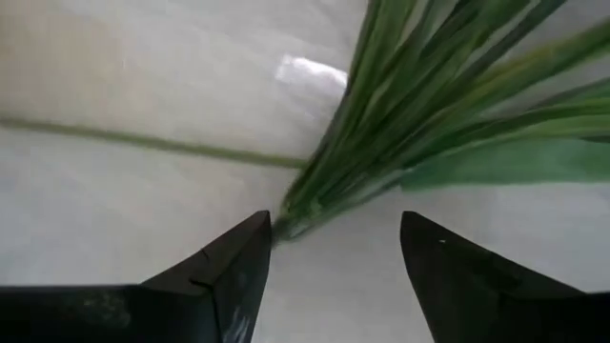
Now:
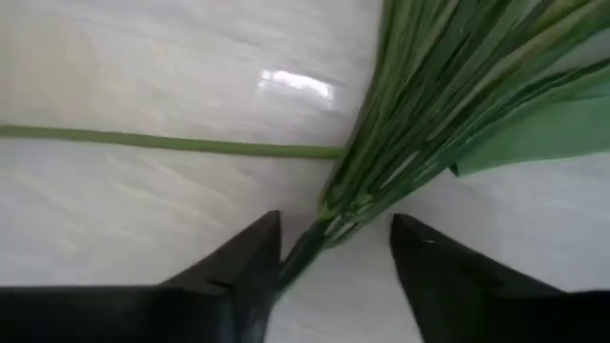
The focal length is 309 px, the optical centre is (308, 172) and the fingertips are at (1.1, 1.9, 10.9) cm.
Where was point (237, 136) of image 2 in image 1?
[235, 142]
